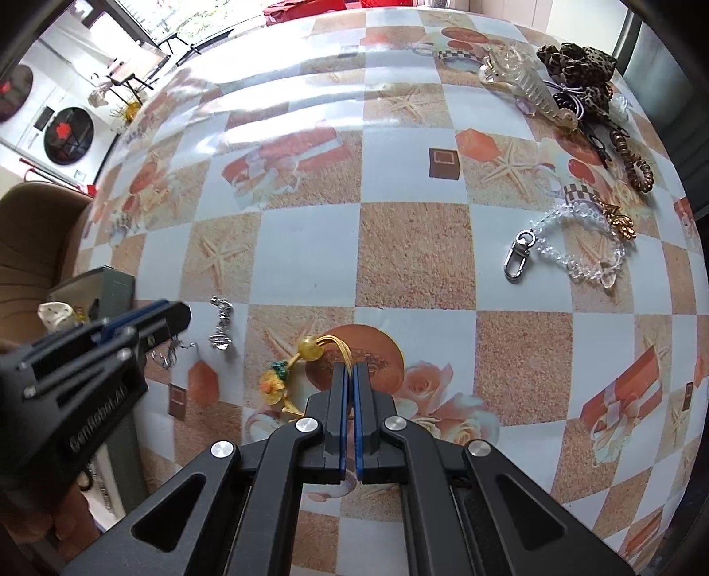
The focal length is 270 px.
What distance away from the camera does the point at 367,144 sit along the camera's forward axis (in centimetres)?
16.5

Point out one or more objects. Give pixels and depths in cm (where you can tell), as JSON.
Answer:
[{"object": "brown coil hair tie", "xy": [636, 166]}, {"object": "silver clasp", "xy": [516, 260], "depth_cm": 13.3}, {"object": "round yellow bead", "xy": [309, 348], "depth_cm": 14.2}, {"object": "small yellow flower", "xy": [274, 382], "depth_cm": 14.3}, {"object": "spotted brown hair tie", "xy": [576, 62]}]

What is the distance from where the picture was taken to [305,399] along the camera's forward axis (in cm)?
14.5

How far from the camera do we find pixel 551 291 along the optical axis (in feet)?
0.414

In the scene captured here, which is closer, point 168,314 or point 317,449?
point 317,449

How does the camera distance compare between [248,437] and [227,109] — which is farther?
[227,109]

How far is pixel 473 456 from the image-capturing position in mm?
61

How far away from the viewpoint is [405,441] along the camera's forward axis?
2.80 inches

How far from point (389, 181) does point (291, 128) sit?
9.8 centimetres

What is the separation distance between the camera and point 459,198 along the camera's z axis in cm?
14.6

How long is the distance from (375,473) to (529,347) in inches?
4.42

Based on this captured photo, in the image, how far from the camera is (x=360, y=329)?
14.5 centimetres

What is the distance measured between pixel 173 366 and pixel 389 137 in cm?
22.5

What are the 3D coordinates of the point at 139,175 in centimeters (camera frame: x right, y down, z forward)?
(-24.3, -14.9, 22.3)

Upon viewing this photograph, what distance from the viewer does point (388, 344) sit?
14.1cm

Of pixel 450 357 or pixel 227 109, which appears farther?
pixel 227 109

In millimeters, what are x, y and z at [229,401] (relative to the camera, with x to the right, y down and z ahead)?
(-74, 62, 153)

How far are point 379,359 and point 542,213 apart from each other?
0.138 m
